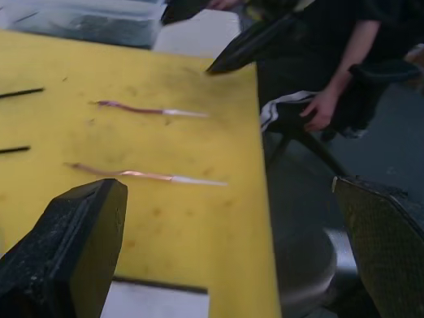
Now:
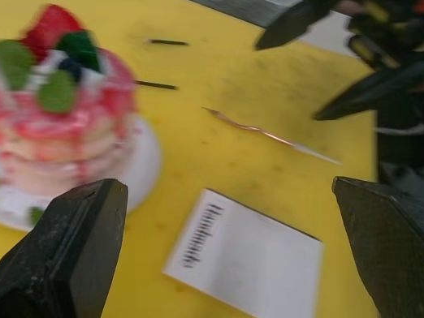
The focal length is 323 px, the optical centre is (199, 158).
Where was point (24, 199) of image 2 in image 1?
out of view
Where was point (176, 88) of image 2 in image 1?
[30, 148]
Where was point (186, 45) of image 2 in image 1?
[41, 90]
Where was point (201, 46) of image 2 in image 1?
[61, 87]
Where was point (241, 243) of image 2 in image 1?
out of view
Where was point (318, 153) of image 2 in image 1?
[202, 179]
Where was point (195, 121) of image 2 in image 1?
[54, 184]
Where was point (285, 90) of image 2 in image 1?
[161, 114]
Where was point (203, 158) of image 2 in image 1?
hidden
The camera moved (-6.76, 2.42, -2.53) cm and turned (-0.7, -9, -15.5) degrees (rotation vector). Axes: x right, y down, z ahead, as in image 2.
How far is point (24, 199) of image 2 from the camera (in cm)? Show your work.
Same point in image 1: out of view, so can't triangulate
Depth by eye: about 17.0 cm
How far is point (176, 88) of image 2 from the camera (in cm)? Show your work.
Same point in image 1: (30, 148)
Lens distortion: small
Corrected for the turn = (30, 148) rotated by (0.7, 9, 15.5) degrees = (98, 109)
Shift in x = 98 - 176 = -78 px
Pixels from centre = 98 - 199 = -101 px
Depth = (focal length * move right - pixels from centre * move ahead) / shift = (323 * (-6.76) - (-101) * (-2.53)) / (-78) = (-2183.48 - 255.53) / (-78) = -2439.01 / (-78) = 31.3 cm
